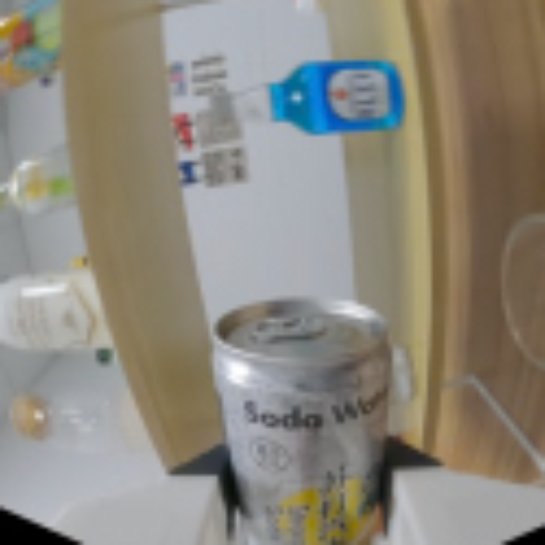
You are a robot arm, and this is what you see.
**Question:** From this vantage point, how far off is the spot at pixel <512, 93>?
**Answer:** It's about 27.1 centimetres away.

**Question:** How far does the spot at pixel <407, 403> lie from the point of view of this shot?
**Answer:** 24.3 centimetres.

**Question:** Range to the spot at pixel <355, 468>?
**Answer:** Depth: 9.6 centimetres.

**Question:** Is the spot at pixel <425, 28> or the spot at pixel <455, 63> the nearer one?
**Answer:** The closer one is the spot at pixel <425, 28>.

**Question:** Range to the spot at pixel <516, 23>?
**Answer:** Roughly 22.6 centimetres.

**Question:** Camera-to-spot at pixel <416, 228> range?
**Answer:** The spot at pixel <416, 228> sits about 19.1 centimetres away.

**Question:** What's the 3D distance the spot at pixel <407, 403> to the spot at pixel <355, 468>?
**Answer:** About 16.7 centimetres, straight-line.

